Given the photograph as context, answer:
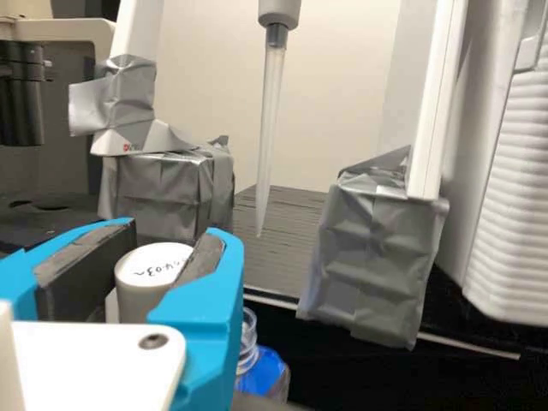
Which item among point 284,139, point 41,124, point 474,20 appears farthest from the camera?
point 284,139

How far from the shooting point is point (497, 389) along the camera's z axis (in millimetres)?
312

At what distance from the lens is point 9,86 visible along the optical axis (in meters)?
0.39

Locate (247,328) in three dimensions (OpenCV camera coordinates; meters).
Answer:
(-0.019, 0.085, 0.260)

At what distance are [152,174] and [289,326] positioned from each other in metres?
0.19

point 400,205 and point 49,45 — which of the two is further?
point 49,45

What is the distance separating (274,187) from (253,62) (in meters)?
0.29

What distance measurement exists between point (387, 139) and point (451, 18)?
0.27 m

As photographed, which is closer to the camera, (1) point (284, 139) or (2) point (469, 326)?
(2) point (469, 326)

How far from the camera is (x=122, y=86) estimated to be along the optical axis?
337 millimetres

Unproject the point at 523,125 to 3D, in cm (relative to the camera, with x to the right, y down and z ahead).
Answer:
(15.5, -5.0, 23.4)

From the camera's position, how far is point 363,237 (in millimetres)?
284

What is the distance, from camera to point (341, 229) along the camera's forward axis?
0.944 feet

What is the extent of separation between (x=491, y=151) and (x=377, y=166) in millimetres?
91

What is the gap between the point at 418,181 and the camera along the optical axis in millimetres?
259

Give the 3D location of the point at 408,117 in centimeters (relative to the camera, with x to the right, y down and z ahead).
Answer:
(15.0, -9.9, 41.8)

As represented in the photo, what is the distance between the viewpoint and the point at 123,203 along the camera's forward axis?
14.33 inches

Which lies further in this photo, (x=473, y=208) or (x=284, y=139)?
(x=284, y=139)

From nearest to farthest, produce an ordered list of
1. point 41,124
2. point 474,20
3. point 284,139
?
1. point 474,20
2. point 41,124
3. point 284,139

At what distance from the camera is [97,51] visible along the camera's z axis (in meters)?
0.35

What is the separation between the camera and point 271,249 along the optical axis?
45.4 centimetres

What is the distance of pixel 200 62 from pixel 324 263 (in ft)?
2.45

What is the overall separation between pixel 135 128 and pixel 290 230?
259mm
